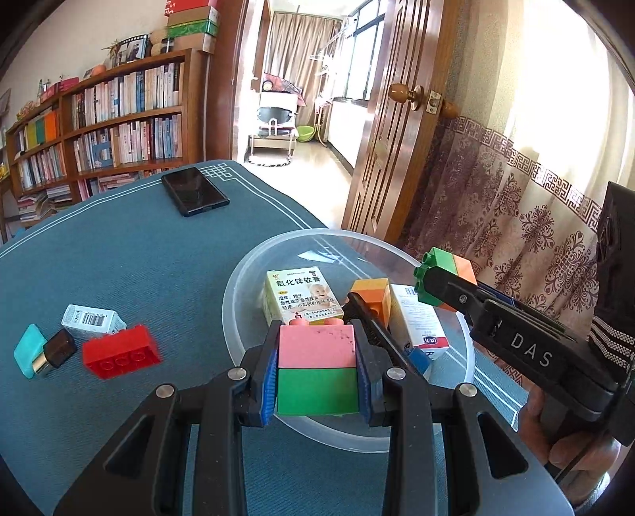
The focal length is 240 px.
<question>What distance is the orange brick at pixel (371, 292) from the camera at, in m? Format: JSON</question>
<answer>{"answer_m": 0.198}</answer>
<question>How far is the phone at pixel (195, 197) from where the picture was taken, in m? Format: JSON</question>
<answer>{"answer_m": 0.334}</answer>
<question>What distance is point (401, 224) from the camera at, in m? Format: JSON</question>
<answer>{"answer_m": 0.620}</answer>
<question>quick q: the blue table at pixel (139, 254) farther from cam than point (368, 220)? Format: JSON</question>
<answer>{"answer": false}</answer>
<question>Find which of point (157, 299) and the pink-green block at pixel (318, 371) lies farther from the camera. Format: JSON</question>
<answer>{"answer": "point (157, 299)"}</answer>
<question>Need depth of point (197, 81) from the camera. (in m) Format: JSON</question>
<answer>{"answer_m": 0.738}</answer>
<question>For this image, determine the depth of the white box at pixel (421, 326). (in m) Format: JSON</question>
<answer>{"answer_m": 0.199}</answer>
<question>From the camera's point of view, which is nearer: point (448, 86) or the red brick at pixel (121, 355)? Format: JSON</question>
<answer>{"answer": "red brick at pixel (121, 355)"}</answer>
